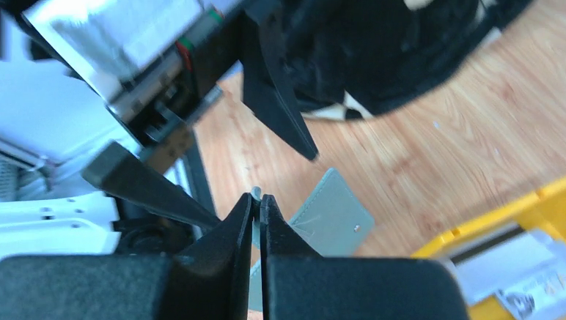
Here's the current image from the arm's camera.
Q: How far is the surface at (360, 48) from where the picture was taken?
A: 412mm.
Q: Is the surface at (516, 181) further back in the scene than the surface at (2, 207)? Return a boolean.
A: True
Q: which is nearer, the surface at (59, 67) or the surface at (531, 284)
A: The surface at (531, 284).
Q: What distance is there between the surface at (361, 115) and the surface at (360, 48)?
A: 106mm.
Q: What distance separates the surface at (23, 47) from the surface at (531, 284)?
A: 731mm.
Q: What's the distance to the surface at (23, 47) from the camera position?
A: 464mm.
